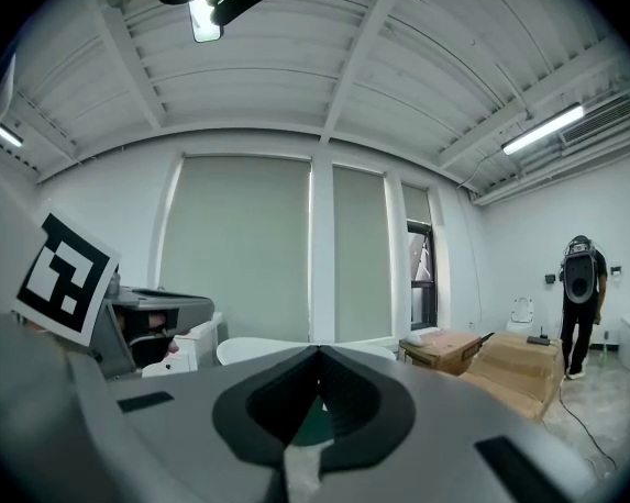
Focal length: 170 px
what is distance of point 241,243 to the camera
[A] 1.56m [B] 0.74m [C] 1.08m [D] 2.26m
[A]
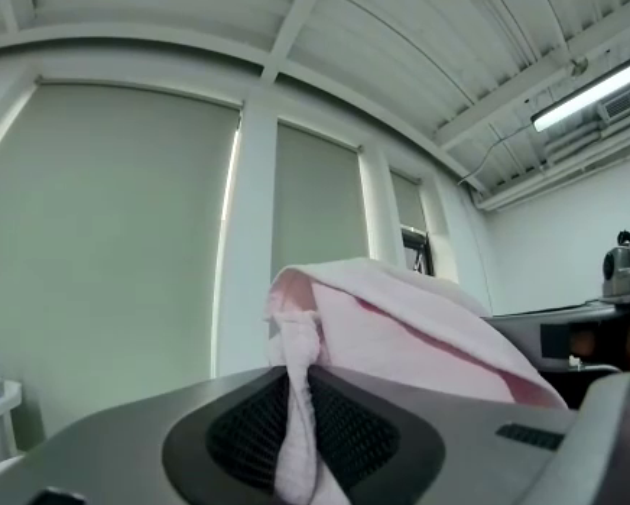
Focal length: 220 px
what is distance of point 159,156 to the camera
[A] 3.56m [B] 0.95m [C] 1.84m [D] 6.89m
[B]
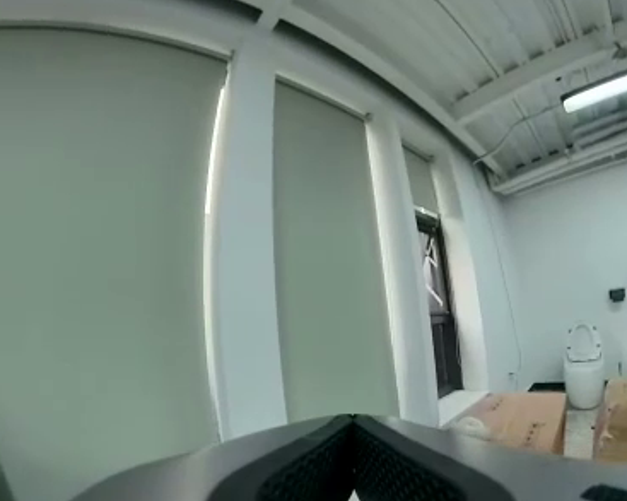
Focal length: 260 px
what is distance of point 470,241 to the camera
[A] 1.91m [B] 1.33m [C] 3.96m [D] 2.75m
[A]
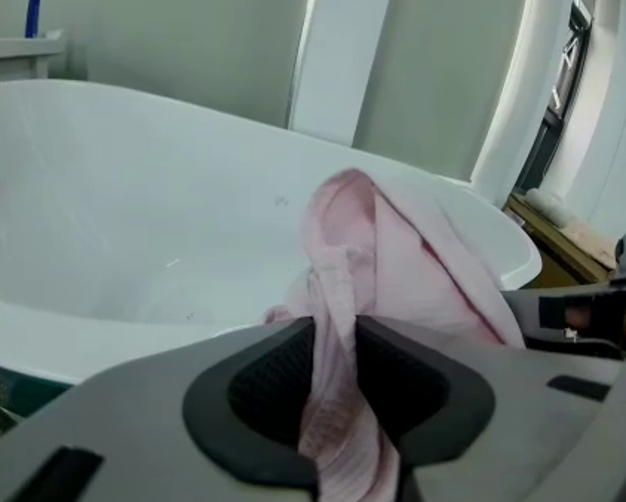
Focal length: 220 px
what is distance of point 306,60 to the camera
[A] 0.24m [B] 0.49m
[B]
